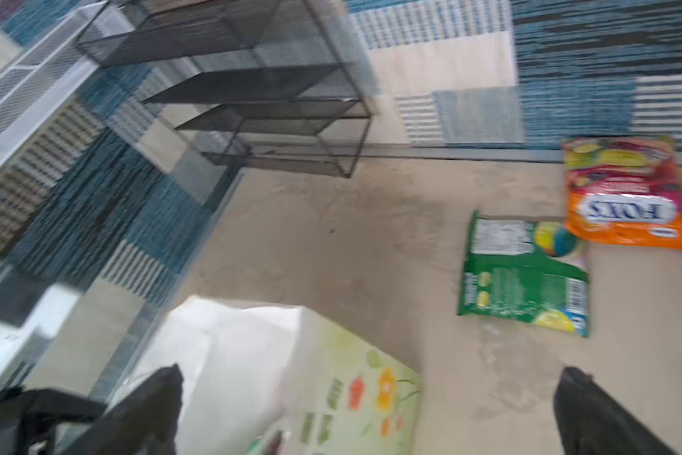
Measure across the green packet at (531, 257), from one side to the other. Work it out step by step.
True size ≈ 12.4 cm
Opposite edges: (522, 321), (537, 219)
Size in the image = √((537 - 522)² + (321 - 219)²) = 103 px
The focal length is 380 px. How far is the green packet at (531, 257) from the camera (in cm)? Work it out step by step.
Depth = focal length · true size / size in the image = 380 · 12.4 / 103 = 45.7 cm
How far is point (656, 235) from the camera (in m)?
0.441
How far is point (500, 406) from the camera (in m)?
0.424
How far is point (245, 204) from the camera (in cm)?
79.1
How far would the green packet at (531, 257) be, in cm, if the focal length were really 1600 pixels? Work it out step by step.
Depth = focal length · true size / size in the image = 1600 · 12.4 / 103 = 192.6 cm
